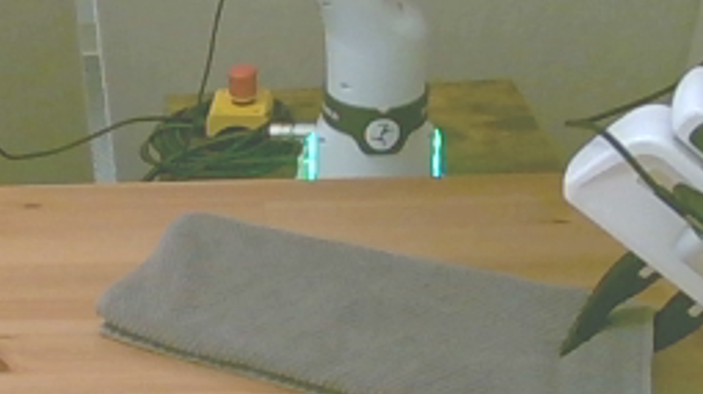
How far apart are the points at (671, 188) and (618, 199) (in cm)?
3.0
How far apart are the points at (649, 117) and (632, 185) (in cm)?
4.3
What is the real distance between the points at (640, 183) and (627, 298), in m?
0.087
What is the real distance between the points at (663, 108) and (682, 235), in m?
0.078
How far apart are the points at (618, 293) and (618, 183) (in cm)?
8.3
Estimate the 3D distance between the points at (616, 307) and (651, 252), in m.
0.052
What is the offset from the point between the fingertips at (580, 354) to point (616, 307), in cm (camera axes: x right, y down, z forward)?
0.9, -3.4, -4.1
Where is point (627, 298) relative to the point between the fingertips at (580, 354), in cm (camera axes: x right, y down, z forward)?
1.4, -3.9, -4.7
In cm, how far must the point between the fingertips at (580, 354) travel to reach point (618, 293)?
6.4
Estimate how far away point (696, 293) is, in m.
0.676
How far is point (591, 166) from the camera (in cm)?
64.9
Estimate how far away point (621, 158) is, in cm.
63.8
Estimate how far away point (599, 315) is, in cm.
70.9
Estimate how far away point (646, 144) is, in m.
0.624
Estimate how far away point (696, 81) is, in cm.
62.3
